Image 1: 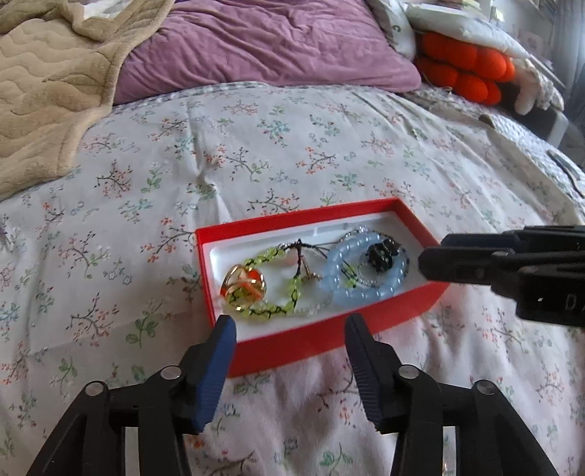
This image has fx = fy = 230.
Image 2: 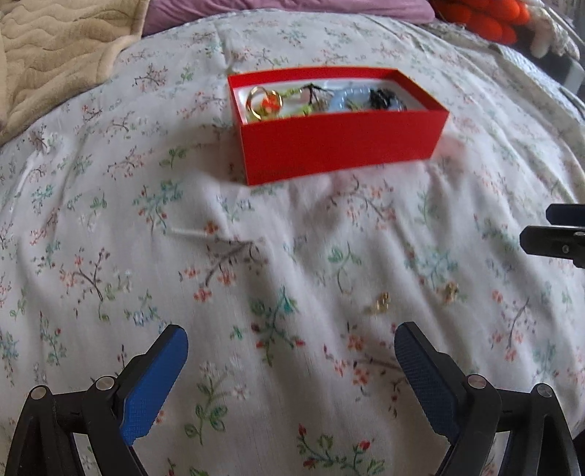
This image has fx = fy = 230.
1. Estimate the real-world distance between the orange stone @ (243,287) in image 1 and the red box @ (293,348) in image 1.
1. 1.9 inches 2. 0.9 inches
1.
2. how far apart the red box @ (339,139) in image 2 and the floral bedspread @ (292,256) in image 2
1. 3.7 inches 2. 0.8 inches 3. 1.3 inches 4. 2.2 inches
1.
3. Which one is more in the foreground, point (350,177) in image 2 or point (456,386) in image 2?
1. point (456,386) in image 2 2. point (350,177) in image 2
1.
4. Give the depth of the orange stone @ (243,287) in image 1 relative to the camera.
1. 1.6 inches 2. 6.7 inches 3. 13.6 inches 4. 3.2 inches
2.
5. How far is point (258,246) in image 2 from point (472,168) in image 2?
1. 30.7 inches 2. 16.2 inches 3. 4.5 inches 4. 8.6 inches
4.
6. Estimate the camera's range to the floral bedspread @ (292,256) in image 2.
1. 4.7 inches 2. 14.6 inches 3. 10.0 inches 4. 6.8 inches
4.
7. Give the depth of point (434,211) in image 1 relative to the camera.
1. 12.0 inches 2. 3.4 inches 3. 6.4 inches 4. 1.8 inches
1.
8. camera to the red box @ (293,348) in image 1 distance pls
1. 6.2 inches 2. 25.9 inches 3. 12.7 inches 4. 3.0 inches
1.
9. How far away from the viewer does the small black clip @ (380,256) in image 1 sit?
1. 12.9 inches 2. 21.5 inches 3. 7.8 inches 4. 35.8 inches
3.
